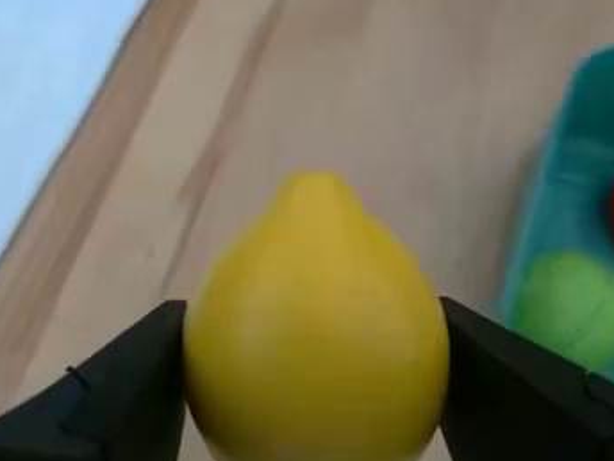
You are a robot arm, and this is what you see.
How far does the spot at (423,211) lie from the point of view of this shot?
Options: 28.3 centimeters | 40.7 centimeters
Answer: 28.3 centimeters
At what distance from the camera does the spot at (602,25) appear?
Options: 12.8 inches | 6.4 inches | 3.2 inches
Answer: 12.8 inches
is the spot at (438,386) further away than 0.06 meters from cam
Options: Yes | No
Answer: Yes
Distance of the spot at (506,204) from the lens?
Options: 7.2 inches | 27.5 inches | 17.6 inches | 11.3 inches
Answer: 11.3 inches
